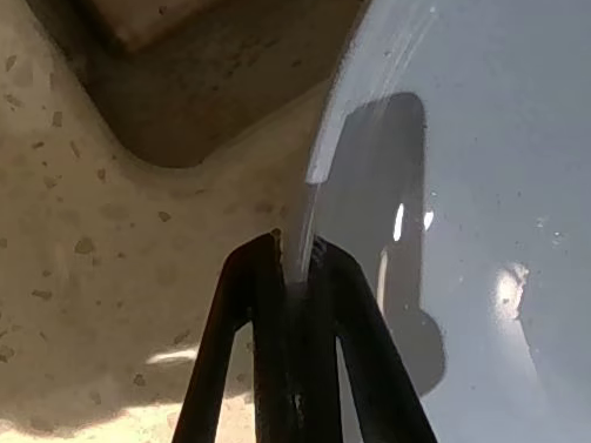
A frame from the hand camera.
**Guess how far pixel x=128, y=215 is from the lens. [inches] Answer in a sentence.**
Pixel x=128, y=215 sits 5.9 in from the camera.

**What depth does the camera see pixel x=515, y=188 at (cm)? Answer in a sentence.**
In this image, the depth of pixel x=515, y=188 is roughly 14.2 cm.

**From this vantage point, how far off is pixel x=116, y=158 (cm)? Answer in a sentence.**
In camera coordinates, pixel x=116, y=158 has a depth of 14.7 cm.

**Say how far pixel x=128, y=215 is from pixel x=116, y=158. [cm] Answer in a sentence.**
The estimated distance from pixel x=116, y=158 to pixel x=128, y=215 is 1.2 cm.

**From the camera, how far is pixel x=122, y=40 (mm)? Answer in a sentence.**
Pixel x=122, y=40 appears at a camera distance of 334 mm.

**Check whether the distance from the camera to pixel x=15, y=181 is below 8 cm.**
no

